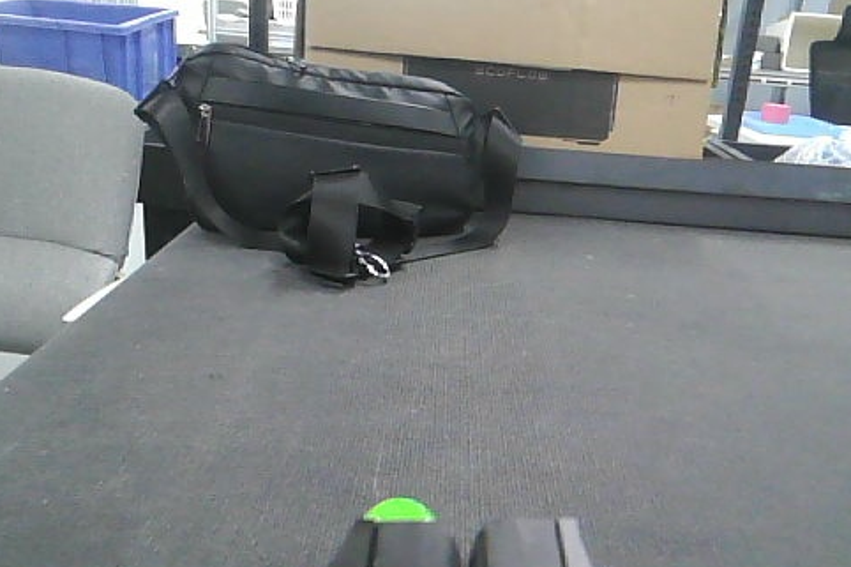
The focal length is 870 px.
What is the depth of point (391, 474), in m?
0.44
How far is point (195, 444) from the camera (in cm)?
46.3
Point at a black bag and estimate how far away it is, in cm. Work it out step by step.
Pixel: (373, 156)
Opposite edges: (165, 142), (511, 202)
Span in the image = √((511 - 165)² + (202 - 142)²) = 351 px
Real span ≈ 33.2 cm
Distance = focal length × real span / span in the image = 870 × 33.2 / 351 = 82.3 cm
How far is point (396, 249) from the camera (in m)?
0.77
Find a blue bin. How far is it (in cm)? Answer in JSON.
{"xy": [119, 45], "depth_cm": 149.3}
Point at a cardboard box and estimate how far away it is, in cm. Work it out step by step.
Pixel: (588, 41)
Opposite edges: (307, 25), (715, 59)
Span in the image = √((715 - 307)² + (59 - 25)²) = 409 px
Real span ≈ 44.9 cm
Distance = focal length × real span / span in the image = 870 × 44.9 / 409 = 95.5 cm
